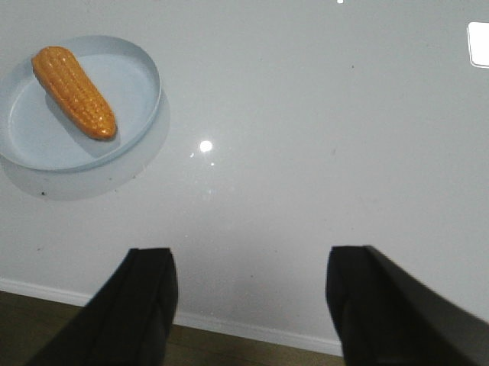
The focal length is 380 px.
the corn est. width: 1.6 inches
